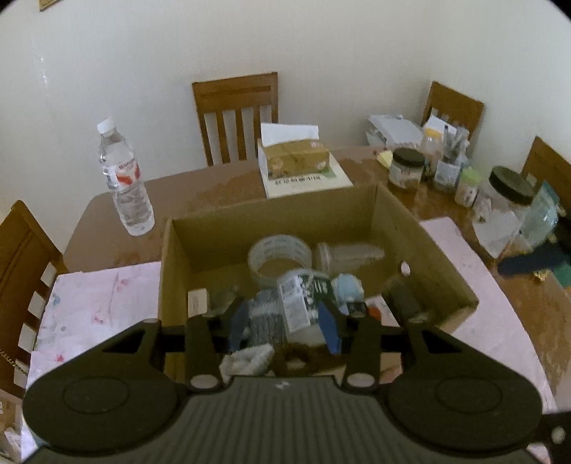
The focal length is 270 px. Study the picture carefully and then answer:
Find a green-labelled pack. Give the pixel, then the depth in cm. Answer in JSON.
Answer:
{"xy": [303, 296], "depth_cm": 25.8}

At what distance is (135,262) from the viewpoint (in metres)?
0.40

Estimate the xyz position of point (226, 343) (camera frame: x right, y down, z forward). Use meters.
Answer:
(-0.022, 0.041, 0.099)

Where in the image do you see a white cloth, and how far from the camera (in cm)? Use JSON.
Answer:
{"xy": [246, 359], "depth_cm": 22.7}

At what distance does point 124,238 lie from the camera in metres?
0.45

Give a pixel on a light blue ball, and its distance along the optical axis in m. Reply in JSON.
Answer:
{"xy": [348, 289], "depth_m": 0.296}

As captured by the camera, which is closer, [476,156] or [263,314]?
[263,314]

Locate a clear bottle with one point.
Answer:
[348, 254]

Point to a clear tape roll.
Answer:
(280, 255)

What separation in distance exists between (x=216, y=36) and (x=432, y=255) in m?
1.18

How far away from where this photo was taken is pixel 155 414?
46mm

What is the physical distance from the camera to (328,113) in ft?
4.05

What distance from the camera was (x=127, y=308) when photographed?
0.32m

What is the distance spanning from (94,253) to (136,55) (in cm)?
98.2

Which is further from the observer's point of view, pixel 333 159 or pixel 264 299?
pixel 333 159

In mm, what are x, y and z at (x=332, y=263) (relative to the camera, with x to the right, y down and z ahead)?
(61, 29, 321)

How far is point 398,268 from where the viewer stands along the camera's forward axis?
0.34 m

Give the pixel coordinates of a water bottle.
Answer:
(125,182)

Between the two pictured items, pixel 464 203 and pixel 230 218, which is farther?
pixel 464 203

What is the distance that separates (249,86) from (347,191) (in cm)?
95.7

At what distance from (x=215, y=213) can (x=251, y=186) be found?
0.24 metres

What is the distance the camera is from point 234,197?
52.3 centimetres

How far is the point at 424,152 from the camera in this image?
0.59m
